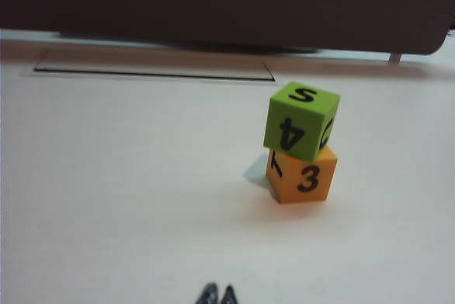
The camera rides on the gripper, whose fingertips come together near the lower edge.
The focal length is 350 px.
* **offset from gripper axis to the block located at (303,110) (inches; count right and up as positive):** [+1.9, -1.2]
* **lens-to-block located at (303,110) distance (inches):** 11.7
